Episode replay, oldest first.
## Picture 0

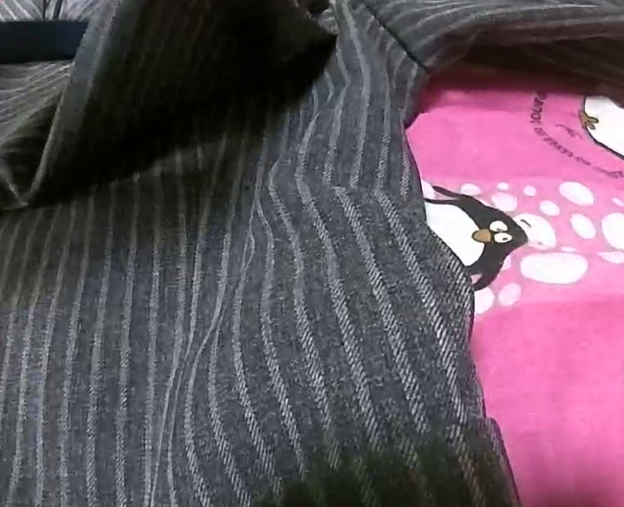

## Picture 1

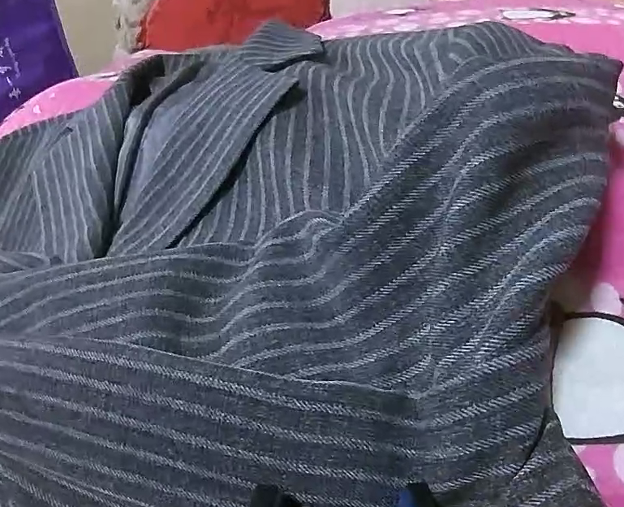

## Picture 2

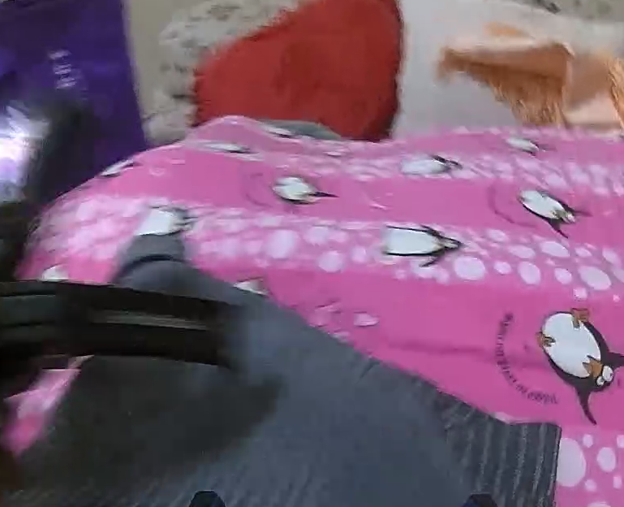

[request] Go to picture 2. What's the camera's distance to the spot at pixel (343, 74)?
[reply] 79.7 centimeters or so.
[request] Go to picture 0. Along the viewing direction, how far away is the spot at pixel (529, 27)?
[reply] About 17.0 centimeters.
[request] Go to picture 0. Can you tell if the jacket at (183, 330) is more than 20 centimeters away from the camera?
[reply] nope
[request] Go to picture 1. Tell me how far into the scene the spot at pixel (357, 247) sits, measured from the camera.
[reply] Depth: 13.9 centimeters.
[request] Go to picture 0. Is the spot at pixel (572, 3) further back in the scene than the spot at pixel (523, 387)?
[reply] yep
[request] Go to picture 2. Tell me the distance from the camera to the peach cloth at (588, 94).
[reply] Depth: 57.7 centimeters.
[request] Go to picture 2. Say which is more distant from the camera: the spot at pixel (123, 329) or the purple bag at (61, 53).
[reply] That would be the purple bag at (61, 53).
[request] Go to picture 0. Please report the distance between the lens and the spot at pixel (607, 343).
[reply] Approximately 11.7 centimeters.
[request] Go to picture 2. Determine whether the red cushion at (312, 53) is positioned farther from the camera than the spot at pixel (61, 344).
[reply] yep
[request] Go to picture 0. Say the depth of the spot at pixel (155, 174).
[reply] The depth is 16.8 centimeters.
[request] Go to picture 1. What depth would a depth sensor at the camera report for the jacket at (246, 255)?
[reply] Somewhere near 16.3 centimeters.
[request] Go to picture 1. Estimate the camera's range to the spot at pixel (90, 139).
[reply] Looks like 27.0 centimeters.
